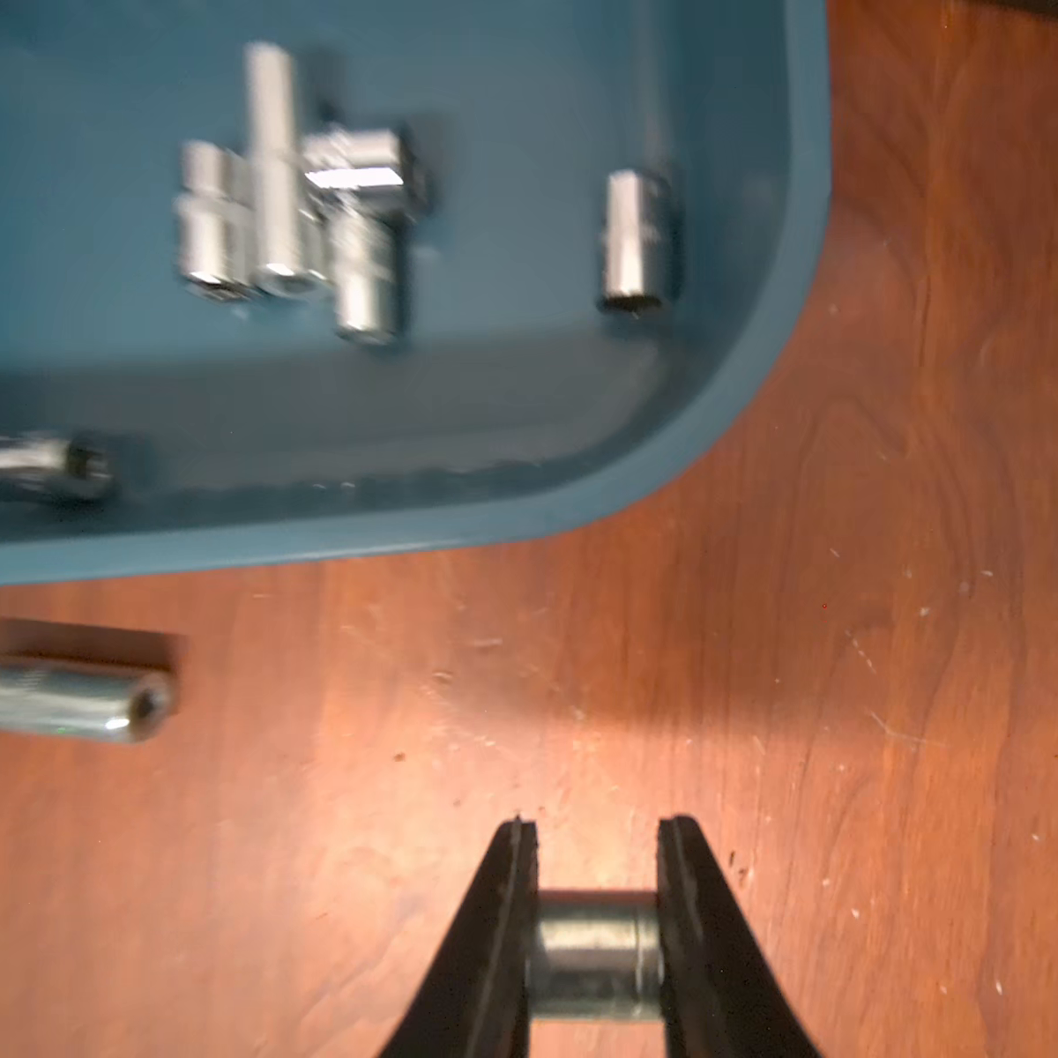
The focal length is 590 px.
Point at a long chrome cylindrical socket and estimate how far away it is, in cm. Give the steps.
Position in the image: (214, 218)
Endpoints: (178, 222), (252, 219)
Apparent span = √((252 − 178)² + (222 − 219)²) = 74 px
Physical span ≈ 1.6 cm
Distance = focal length × physical span / apparent span = 590 × 1.6 / 74 = 12.8 cm
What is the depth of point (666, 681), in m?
0.149
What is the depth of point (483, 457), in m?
0.148
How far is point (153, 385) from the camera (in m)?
0.150
